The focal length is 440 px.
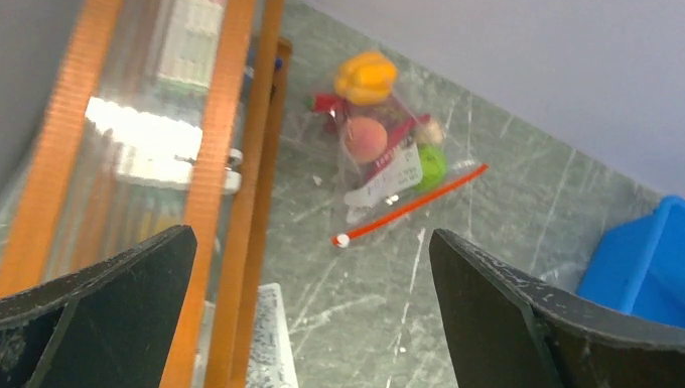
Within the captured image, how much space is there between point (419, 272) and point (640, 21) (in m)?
0.443

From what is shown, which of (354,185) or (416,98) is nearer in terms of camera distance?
(354,185)

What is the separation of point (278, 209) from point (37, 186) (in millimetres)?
361

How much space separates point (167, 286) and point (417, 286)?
0.544 meters

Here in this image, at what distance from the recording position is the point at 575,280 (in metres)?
0.739

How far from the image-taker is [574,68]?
26.23 inches

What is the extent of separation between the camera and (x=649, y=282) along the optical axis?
81.5cm

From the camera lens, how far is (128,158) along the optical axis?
261mm

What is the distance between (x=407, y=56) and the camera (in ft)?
2.417

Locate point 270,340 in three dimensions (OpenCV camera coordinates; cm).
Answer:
(-8.9, 18.0, 53.8)

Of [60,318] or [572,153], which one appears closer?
[60,318]

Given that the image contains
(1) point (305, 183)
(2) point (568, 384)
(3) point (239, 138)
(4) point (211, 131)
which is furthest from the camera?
(1) point (305, 183)

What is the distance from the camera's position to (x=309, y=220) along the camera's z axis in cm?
59.9

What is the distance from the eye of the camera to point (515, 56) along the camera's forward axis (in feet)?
2.223

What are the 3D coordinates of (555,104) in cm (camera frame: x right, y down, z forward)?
(36.4, -15.4, 74.9)

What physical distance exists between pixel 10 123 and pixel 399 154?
44.7 cm

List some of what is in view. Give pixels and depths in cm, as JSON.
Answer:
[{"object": "bag", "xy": [386, 154], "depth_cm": 58.8}, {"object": "yellow pepper", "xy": [366, 78], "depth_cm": 59.6}]

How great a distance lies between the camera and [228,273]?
38.6 cm
